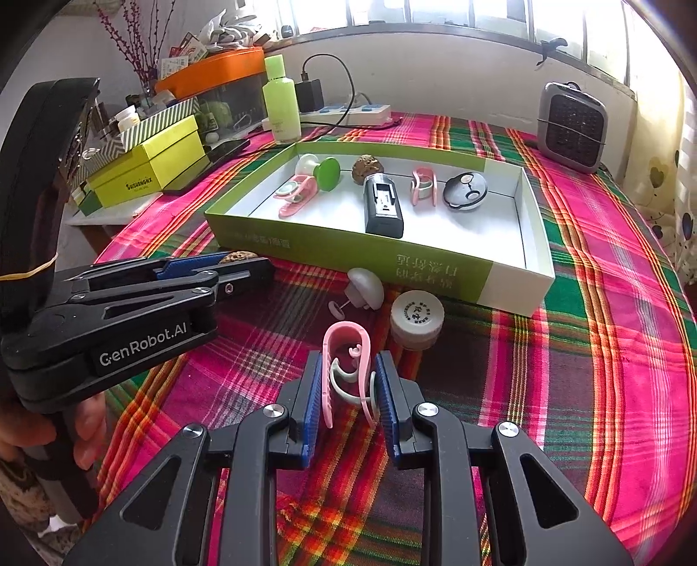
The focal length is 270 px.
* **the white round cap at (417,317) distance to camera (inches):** 5.0
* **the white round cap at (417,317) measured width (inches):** 1.0
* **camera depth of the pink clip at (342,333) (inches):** 4.9
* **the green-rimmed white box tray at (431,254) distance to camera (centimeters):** 13.2
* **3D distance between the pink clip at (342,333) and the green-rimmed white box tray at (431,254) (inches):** 2.4
